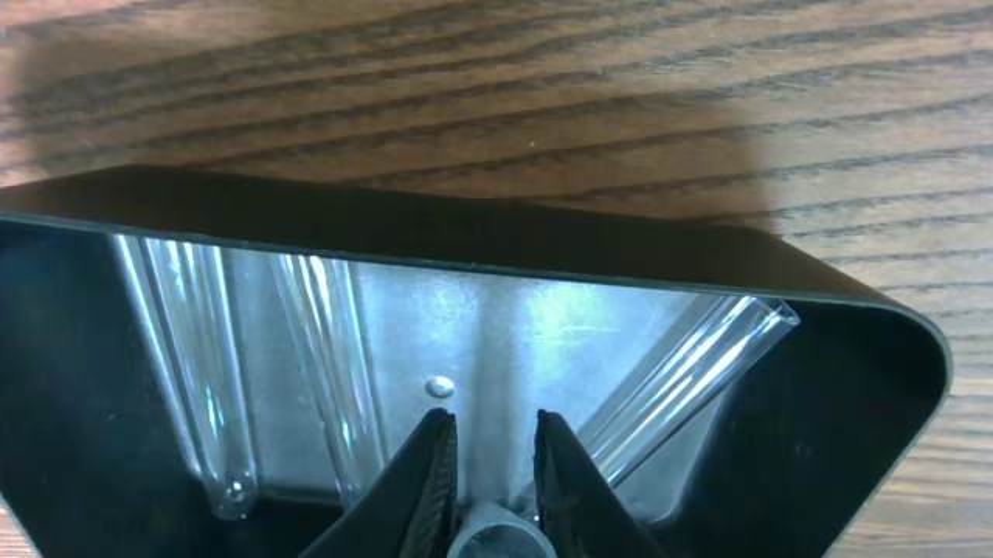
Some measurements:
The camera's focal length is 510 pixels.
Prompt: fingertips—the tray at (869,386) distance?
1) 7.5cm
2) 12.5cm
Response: 1

